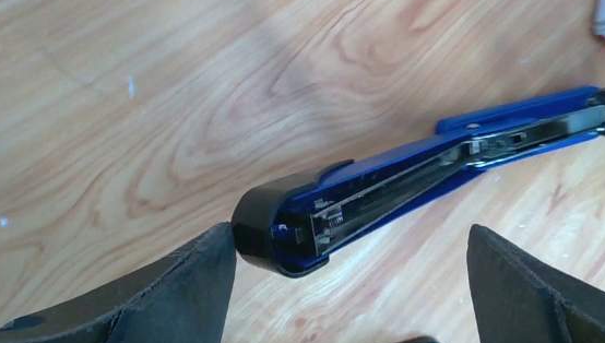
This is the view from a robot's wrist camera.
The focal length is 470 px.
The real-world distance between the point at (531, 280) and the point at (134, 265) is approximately 15.3 centimetres.
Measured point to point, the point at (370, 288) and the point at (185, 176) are 11.1 centimetres apart.
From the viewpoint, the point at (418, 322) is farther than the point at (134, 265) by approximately 6.5 centimetres.
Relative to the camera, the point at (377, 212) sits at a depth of 17.5 centimetres.
